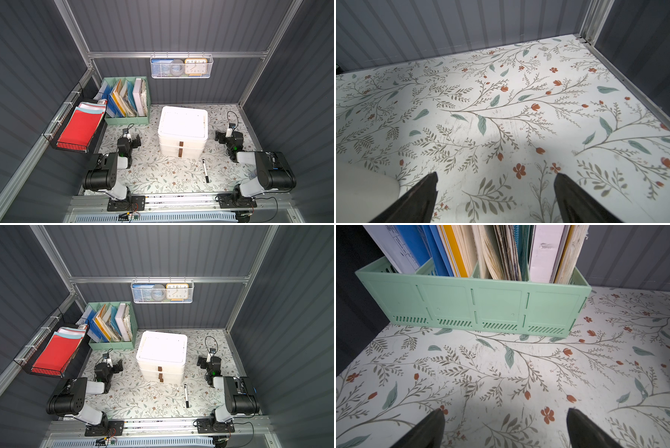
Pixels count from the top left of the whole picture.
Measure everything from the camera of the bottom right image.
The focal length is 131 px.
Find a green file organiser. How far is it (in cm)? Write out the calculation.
Position in the image: (472, 306)
Opposite edges: (368, 291), (583, 304)
Apparent size = √((583 − 368)² + (304 − 291)²) = 215 px
True size ≈ 33.1 cm
Distance = focal length × true size / apparent size = 131 × 33.1 / 215 = 20.2 cm
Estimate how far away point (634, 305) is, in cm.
31.6
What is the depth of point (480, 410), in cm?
16.0
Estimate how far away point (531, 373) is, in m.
0.193
